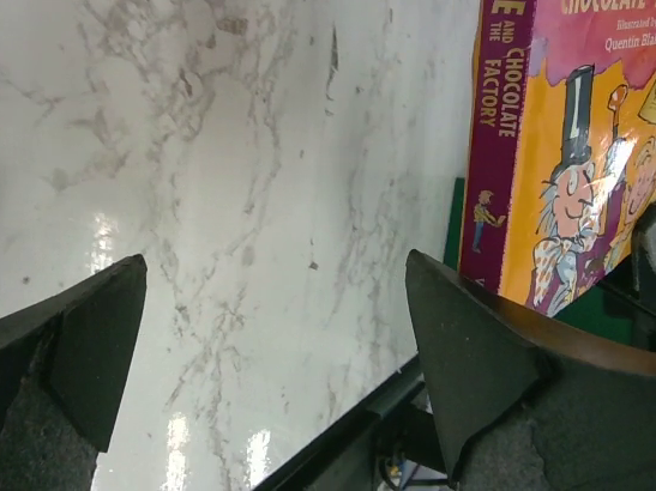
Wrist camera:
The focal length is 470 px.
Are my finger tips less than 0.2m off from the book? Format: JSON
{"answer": true}
